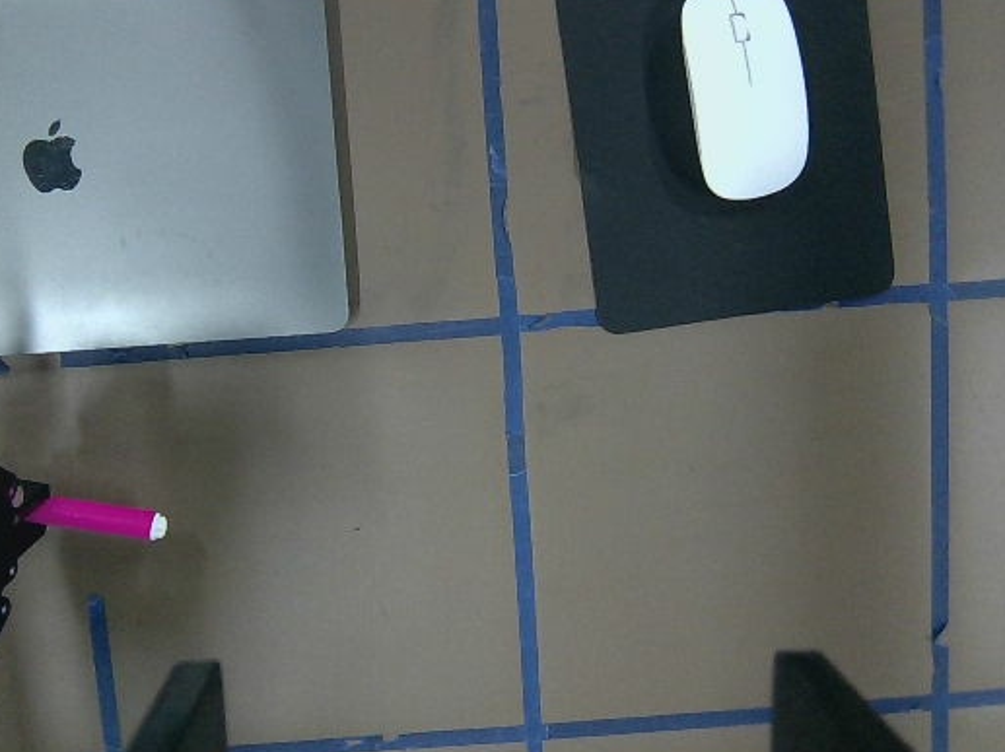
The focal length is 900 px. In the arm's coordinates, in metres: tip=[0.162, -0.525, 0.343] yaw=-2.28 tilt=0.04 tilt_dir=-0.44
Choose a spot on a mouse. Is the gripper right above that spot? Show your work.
Mouse: pixel (739, 35)
Going straight down, the gripper lands at: (457, 424)
Gap right in the image ≈ 0.147 m
Gap up in the image ≈ 0.203 m
Image right, in the arm's axes = (cos(yaw), sin(yaw)) = (cos(-2.28), sin(-2.28)) = (-0.651, -0.759)
Image up, in the arm's axes = (-sin(yaw), cos(yaw)) = (0.759, -0.651)
Move = gap right × image right + gap up × image up = 0.147 × (-0.651, -0.759) + 0.203 × (0.759, -0.651) = (0.058, -0.244) m
New position = tip + move = (0.162, -0.525) + (0.058, -0.244) = (0.220, -0.769) m
Length of the move = √(0.058² + (-0.244)²) = 0.251 m
Lined up (within 0.02 m)? 0.251 ≥ 0.02, so no
